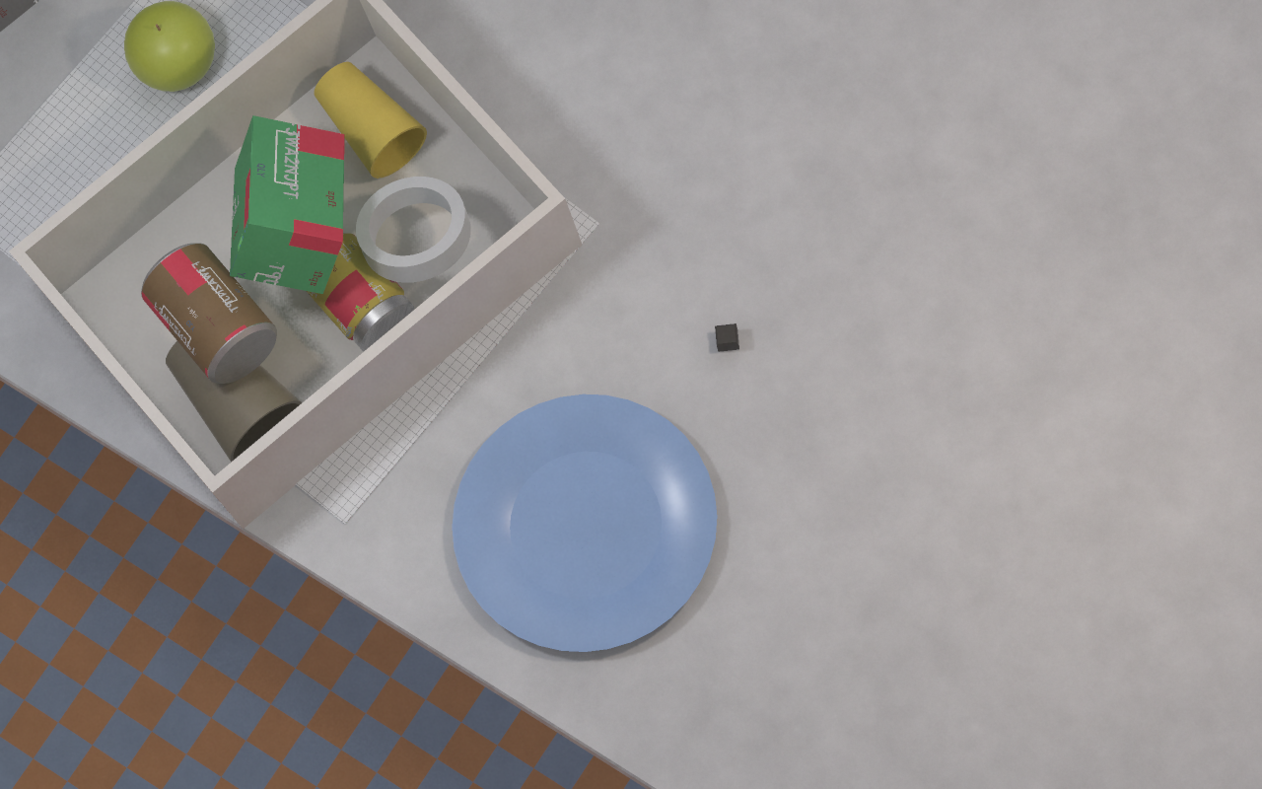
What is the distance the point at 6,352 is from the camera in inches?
126.22

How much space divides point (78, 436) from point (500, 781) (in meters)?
0.63

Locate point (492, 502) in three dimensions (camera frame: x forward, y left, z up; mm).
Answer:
(3099, 123, -96)

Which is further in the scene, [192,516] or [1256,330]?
[192,516]

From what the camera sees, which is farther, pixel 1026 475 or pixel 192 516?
pixel 192 516

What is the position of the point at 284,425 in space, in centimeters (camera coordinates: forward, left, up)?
(302.6, 30.0, -2.7)

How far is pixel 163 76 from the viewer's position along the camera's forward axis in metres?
3.21

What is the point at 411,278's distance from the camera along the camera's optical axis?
10.169 ft

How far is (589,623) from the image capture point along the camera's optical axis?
120.25 inches

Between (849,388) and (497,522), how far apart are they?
335 mm

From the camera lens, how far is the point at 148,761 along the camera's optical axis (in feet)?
12.50

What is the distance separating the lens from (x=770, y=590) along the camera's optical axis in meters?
3.06

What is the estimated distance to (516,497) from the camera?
310.4 centimetres

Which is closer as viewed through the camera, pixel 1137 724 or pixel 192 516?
pixel 1137 724

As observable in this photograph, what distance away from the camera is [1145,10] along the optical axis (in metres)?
3.18

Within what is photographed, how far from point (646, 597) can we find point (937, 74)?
55.4 cm

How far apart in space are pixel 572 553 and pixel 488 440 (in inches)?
5.05

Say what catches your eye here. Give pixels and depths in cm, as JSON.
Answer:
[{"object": "cube", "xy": [727, 337], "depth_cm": 311.0}, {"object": "box", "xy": [288, 205], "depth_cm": 304.6}]
